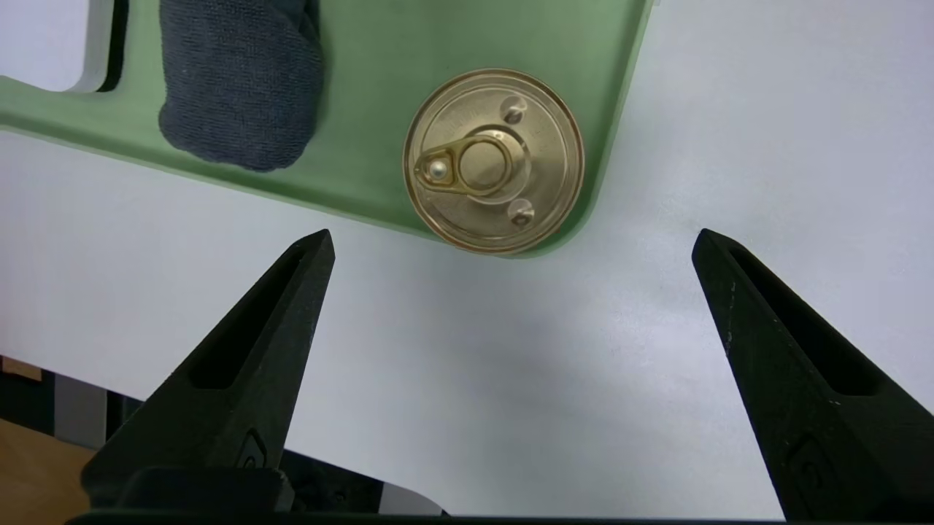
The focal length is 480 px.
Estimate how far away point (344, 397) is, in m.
0.25
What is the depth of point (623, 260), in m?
0.21
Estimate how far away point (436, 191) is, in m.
0.18
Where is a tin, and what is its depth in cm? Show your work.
Location: (511, 236)
Edges: (464, 248), (526, 74)
Span in the image = √((526 - 464)² + (248 - 74)²) = 185 px
Physical span ≈ 6.8 cm
Distance = focal length · physical span / span in the image = 480 · 6.8 / 185 = 17.6 cm
